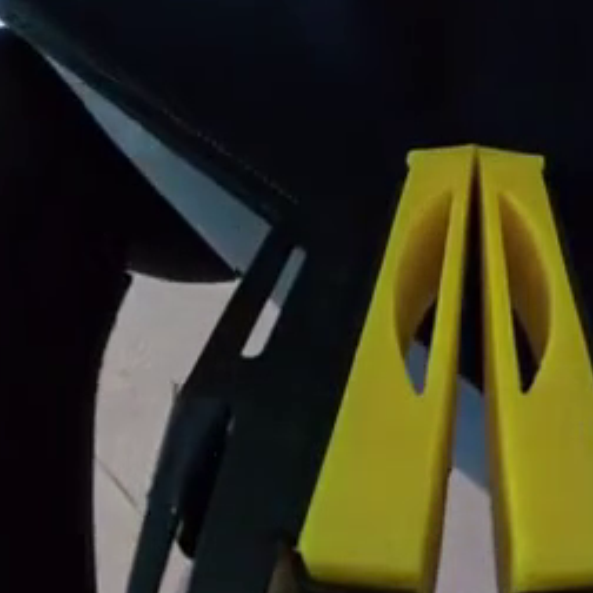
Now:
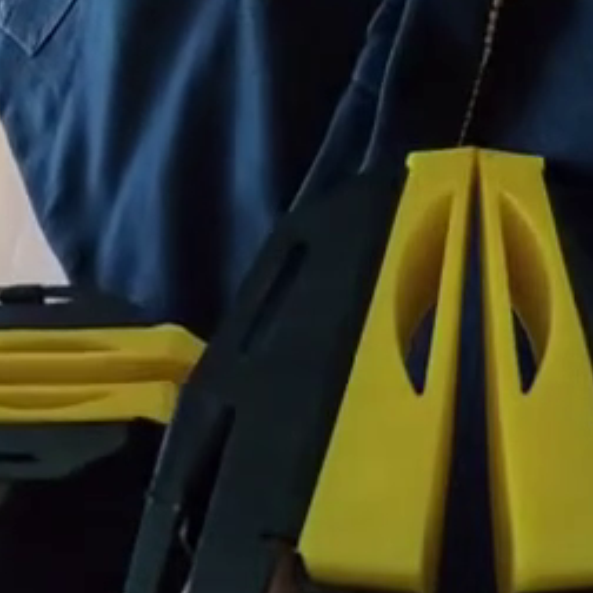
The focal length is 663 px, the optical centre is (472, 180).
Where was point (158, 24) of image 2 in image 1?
out of view
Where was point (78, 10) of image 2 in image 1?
out of view
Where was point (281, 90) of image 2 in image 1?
out of view
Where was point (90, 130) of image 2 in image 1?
out of view
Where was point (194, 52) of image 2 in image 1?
out of view
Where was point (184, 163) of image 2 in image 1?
out of view
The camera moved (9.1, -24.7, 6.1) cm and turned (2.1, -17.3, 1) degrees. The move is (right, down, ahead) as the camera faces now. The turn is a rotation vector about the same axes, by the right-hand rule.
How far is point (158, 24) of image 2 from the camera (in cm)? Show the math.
In image 1: out of view, so can't triangulate
Estimated depth ≈ 54.8 cm
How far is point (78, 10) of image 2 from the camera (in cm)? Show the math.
In image 1: out of view, so can't triangulate
Estimated depth ≈ 67.5 cm
